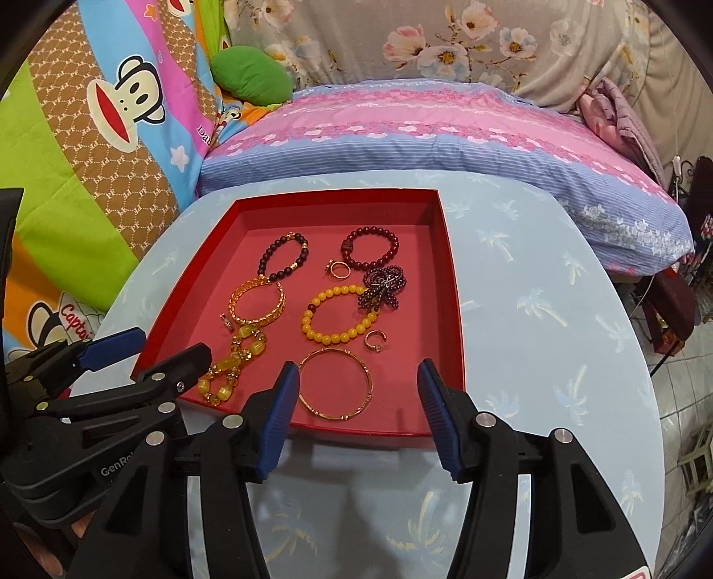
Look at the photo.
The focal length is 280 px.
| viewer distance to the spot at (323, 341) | 217 millimeters |
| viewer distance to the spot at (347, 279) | 264 millimeters |
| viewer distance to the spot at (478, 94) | 727 millimeters |
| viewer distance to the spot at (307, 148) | 448 millimeters |
